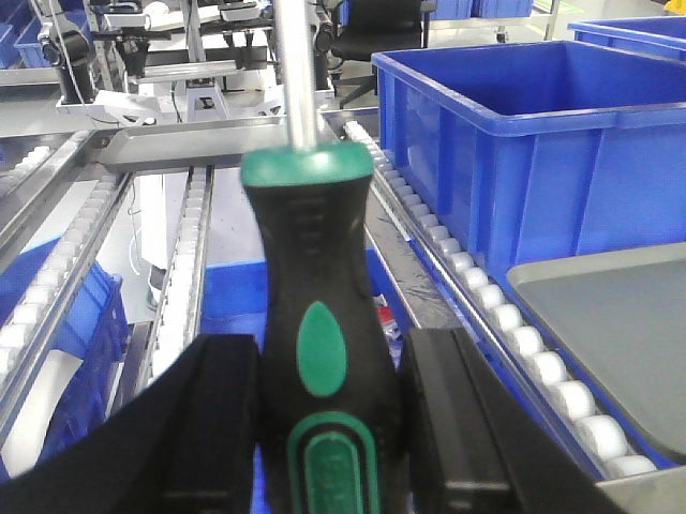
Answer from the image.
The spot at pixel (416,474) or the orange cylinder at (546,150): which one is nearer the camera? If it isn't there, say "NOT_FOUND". NOT_FOUND
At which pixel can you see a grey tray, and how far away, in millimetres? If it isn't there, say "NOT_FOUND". (611,311), 480 mm
